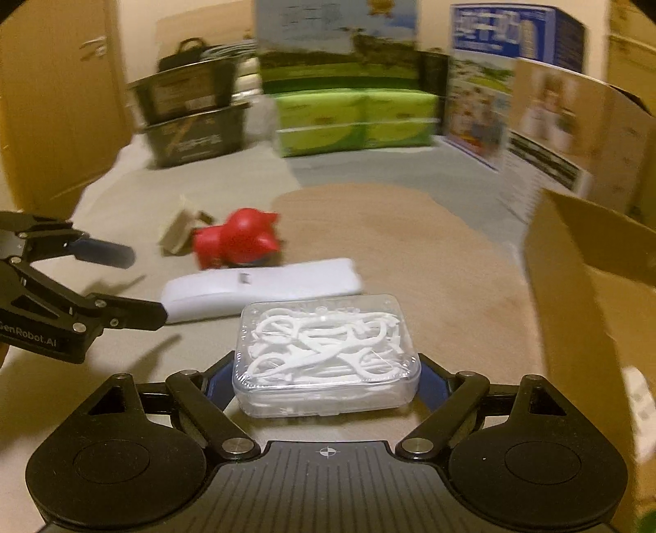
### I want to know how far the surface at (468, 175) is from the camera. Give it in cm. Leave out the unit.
37.0

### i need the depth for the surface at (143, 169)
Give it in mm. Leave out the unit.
454

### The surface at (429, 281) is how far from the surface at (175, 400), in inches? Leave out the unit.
7.4

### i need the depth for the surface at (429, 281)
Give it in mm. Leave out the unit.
217

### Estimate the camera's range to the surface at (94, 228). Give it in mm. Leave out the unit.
308

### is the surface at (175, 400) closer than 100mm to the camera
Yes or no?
yes

